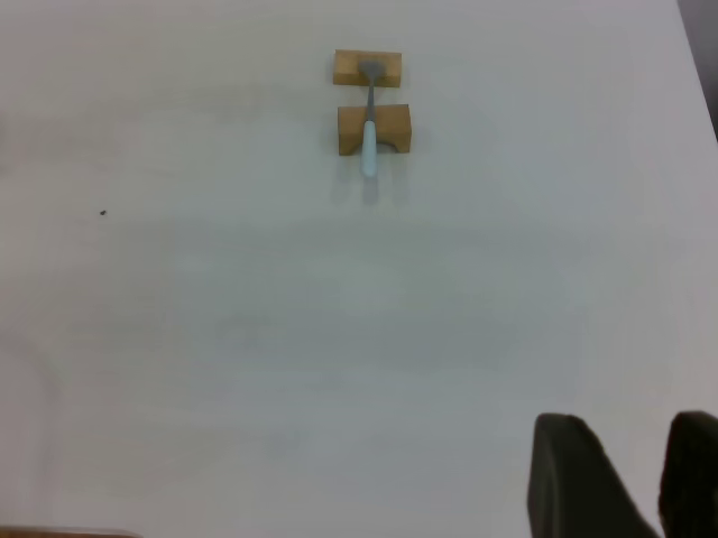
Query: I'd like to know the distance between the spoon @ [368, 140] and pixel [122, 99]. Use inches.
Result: 8.9in
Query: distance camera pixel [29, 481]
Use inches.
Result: 17.9in
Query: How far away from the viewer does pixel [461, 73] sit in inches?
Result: 25.0in
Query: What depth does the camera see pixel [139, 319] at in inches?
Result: 20.1in
